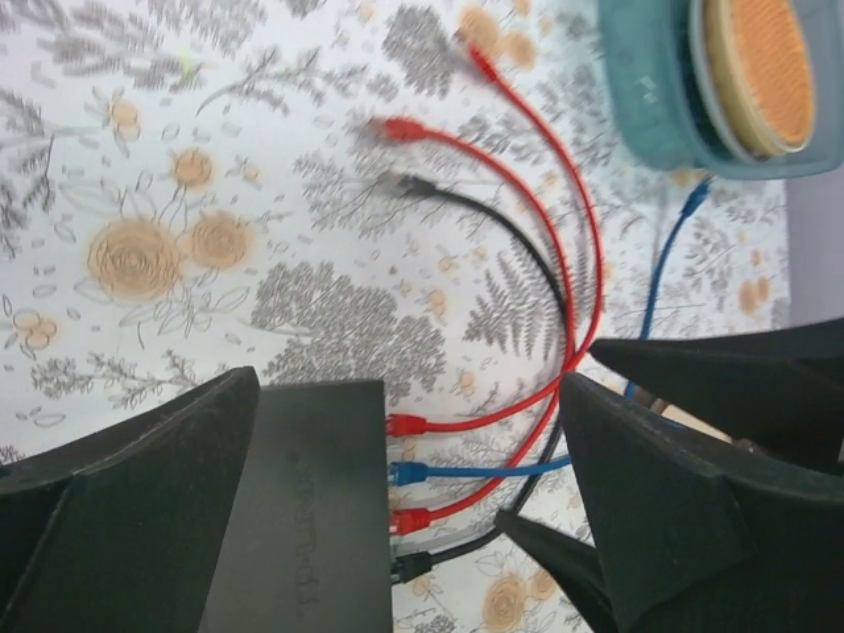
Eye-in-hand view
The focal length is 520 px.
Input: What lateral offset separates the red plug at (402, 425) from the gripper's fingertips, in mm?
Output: left by 4 millimetres
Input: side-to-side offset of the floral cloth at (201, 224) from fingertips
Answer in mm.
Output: left by 108 millimetres
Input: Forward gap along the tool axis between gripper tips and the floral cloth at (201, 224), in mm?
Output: 126 millimetres
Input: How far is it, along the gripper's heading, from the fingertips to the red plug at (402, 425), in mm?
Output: 67 millimetres
